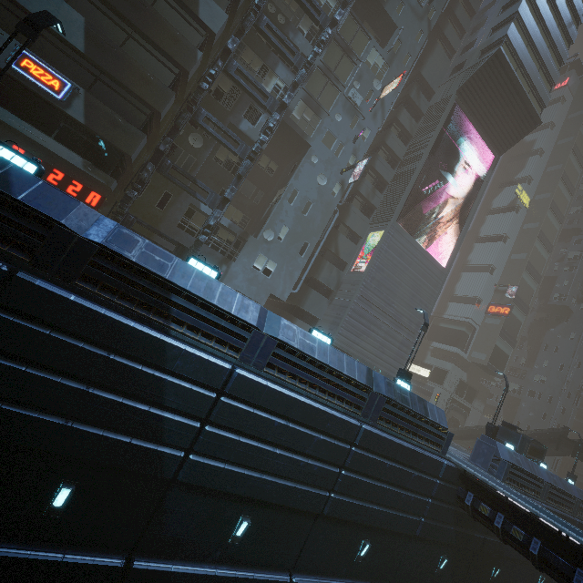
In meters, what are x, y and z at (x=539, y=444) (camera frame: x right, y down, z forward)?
(20.89, 12.84, 24.53)

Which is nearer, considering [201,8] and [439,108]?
[201,8]

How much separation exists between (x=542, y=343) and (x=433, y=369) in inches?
994

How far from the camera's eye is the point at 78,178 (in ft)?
56.3

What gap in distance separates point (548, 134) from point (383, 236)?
5149cm

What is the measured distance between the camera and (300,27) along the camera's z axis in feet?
74.4

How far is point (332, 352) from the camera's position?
38.6 ft

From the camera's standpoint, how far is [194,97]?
1758 centimetres

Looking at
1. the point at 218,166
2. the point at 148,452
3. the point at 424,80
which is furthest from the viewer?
the point at 424,80

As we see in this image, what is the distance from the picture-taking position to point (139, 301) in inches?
331

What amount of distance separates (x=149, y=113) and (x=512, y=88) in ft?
108

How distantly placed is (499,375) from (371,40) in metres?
47.9

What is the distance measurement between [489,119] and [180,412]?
3822 centimetres

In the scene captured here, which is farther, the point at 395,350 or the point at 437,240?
the point at 437,240

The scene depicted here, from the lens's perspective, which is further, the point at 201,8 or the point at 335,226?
the point at 335,226

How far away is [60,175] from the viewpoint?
16578 mm

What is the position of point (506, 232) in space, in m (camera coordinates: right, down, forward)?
(35.65, -9.76, 48.44)

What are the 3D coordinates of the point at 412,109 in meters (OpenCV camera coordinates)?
(12.70, -19.12, 30.67)

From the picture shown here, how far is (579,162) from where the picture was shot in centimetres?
5197

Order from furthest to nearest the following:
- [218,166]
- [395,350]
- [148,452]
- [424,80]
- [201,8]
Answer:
[424,80], [395,350], [218,166], [201,8], [148,452]

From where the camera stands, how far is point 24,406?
22.9 ft

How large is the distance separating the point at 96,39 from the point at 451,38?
35589 mm

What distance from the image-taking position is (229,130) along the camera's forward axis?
18906 millimetres
